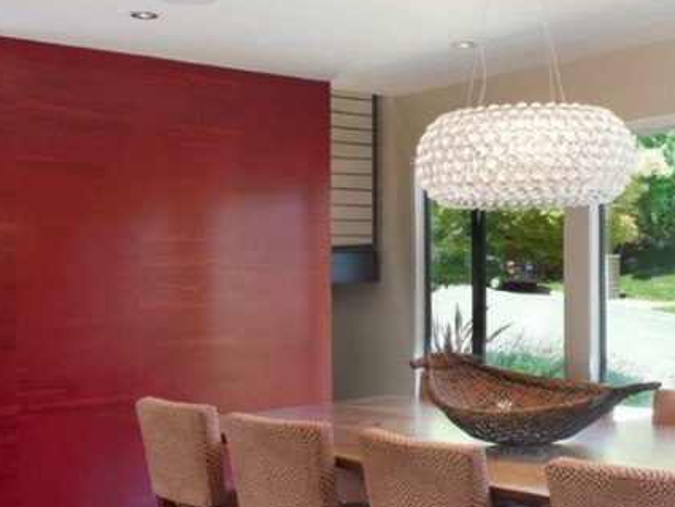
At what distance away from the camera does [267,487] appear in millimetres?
3156

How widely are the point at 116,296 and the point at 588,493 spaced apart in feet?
11.6

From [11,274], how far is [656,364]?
3.26 metres

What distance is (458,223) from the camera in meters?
6.39

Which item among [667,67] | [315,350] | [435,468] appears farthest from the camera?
[315,350]

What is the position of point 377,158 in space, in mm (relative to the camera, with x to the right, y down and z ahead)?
(269, -633, 6789)

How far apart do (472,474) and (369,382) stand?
4.44 metres

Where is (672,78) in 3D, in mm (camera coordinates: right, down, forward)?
(1658, -866, 4938)

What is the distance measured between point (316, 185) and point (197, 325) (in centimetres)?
111

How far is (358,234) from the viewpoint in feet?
22.1

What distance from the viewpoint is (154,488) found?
12.4ft

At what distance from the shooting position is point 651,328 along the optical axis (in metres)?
5.19

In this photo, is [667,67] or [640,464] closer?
[640,464]

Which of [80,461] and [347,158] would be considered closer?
[80,461]

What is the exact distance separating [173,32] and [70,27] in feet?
1.51

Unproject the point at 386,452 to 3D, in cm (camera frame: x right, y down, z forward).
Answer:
(13, 53, 266)

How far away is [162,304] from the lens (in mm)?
5402

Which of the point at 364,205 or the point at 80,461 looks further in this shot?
the point at 364,205

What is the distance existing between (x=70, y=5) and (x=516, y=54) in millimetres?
2262

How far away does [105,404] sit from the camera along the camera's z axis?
5216mm

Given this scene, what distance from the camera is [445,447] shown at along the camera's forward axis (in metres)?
2.51

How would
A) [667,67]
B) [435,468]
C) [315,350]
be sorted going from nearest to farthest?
[435,468] < [667,67] < [315,350]

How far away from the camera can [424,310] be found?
6.55 m
